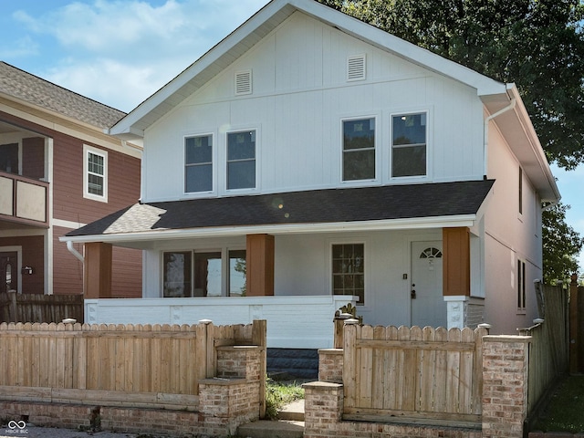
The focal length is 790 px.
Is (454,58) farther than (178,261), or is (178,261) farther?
(454,58)

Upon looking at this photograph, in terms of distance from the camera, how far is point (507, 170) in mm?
19906

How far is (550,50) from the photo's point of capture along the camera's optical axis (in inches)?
1124

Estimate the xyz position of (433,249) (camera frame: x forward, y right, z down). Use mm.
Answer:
(17062, 3067, 661)

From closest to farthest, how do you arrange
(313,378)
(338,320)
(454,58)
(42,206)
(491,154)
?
(338,320) → (313,378) → (491,154) → (42,206) → (454,58)

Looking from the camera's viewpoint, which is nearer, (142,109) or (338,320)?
(338,320)

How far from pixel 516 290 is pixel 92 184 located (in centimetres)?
1269

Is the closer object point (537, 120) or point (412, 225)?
point (412, 225)

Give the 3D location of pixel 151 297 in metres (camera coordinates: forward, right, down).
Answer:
(19.23, -3.41, 1.92)

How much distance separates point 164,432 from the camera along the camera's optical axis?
10.1 meters

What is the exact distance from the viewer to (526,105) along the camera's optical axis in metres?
29.0

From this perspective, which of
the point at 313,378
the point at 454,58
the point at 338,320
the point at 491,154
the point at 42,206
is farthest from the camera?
the point at 454,58

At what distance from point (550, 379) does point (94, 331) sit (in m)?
7.84

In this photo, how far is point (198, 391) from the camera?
1012cm

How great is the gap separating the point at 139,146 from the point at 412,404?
14614 mm

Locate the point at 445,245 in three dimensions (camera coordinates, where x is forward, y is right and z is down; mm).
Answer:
(14703, 2864, 484)

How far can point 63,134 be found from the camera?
2252 cm

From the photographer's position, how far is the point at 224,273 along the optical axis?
1888 centimetres

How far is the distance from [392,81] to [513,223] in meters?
6.24

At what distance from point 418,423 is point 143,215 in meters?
10.7

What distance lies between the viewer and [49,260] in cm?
2172

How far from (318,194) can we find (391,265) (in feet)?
7.31

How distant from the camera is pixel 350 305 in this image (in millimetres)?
15227
